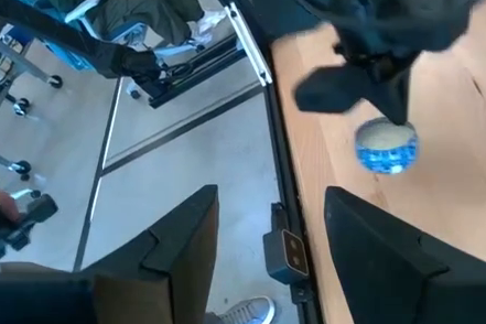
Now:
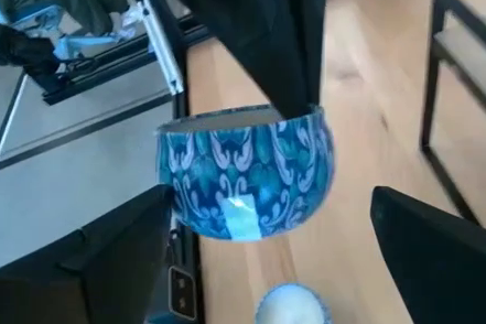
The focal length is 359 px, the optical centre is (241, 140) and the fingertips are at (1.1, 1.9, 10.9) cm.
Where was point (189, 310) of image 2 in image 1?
[302, 267]
